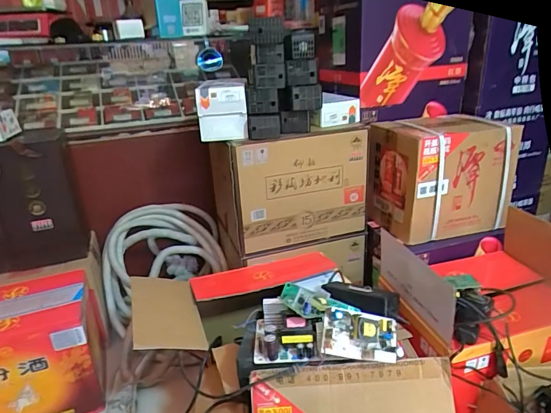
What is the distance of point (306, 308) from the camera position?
650mm

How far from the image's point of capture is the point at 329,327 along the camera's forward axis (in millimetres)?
621

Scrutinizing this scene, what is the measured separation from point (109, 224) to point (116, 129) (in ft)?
1.168

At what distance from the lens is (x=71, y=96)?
4.116 feet

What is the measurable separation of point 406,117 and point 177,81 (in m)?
0.770

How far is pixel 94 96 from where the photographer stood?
1270 millimetres

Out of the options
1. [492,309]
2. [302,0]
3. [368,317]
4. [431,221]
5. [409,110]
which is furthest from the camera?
[302,0]

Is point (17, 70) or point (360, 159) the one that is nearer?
point (360, 159)

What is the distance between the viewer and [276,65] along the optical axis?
0.949m

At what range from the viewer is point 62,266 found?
3.703ft

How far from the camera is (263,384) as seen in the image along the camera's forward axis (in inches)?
24.38

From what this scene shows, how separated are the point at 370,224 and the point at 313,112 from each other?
38.4 cm

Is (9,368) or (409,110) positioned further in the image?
(409,110)

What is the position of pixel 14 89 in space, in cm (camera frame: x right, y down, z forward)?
(-81.3, -36.4, 125.8)

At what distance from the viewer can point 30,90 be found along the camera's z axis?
126.5cm

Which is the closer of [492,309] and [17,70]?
[492,309]

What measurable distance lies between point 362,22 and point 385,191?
47.0cm

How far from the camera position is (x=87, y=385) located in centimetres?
98.3

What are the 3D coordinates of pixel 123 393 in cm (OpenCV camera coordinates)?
(-38.0, 46.6, 101.0)

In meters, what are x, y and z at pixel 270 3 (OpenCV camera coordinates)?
(-0.017, -0.692, 1.377)

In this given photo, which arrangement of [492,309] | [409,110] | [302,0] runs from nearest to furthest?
[492,309] < [409,110] < [302,0]

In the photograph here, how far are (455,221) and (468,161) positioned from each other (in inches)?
6.33

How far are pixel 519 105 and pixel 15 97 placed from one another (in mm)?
1512
